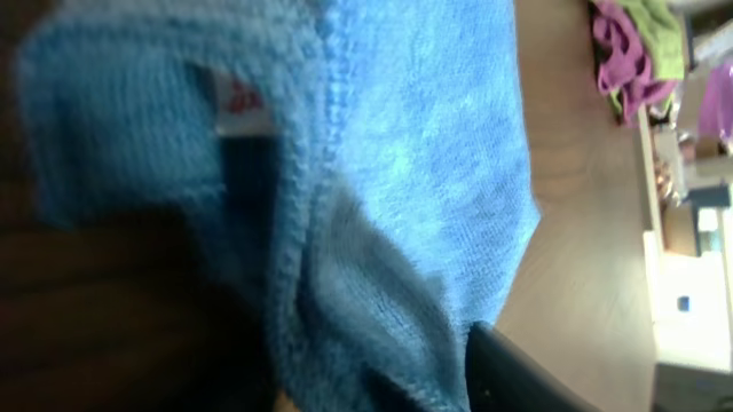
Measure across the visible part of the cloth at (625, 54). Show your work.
Actual size ≈ 7.3 cm
Edges: (598, 75), (640, 44)
Size in pixels = sqrt((640 - 598)^2 + (75 - 44)^2) = 52 px
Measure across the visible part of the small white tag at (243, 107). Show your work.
Actual size ≈ 1.0 cm
Edges: (242, 83), (246, 136)
Size in pixels = sqrt((246 - 242)^2 + (136 - 83)^2) = 53 px
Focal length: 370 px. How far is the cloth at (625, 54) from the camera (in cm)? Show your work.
Distance from the camera = focal length * actual size / size in pixels = 370 * 7.3 / 52 = 51.9 cm
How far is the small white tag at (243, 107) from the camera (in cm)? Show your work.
Distance from the camera = focal length * actual size / size in pixels = 370 * 1.0 / 53 = 7.0 cm
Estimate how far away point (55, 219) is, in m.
0.067
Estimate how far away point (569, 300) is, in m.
0.322
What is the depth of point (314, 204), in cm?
8.2
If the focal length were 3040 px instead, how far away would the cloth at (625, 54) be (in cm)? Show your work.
Distance from the camera = focal length * actual size / size in pixels = 3040 * 7.3 / 52 = 426.8 cm
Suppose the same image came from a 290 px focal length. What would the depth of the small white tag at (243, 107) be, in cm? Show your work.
Distance from the camera = focal length * actual size / size in pixels = 290 * 1.0 / 53 = 5.5 cm
